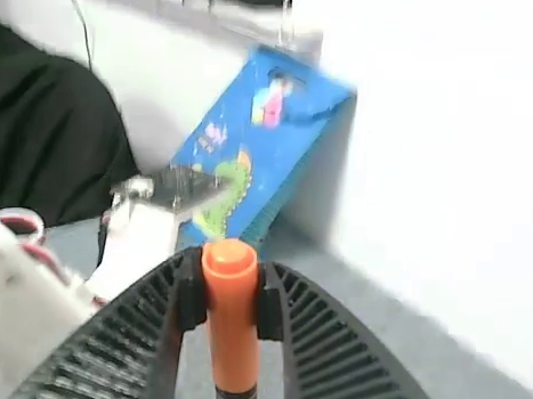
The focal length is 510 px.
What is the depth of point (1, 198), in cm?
96.8
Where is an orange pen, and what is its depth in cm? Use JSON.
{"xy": [227, 260], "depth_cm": 11.7}
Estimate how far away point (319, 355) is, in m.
0.093
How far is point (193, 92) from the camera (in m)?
0.972
